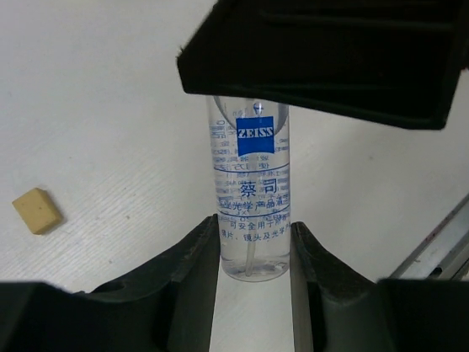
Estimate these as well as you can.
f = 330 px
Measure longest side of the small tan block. 35 mm
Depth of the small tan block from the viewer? 264 mm
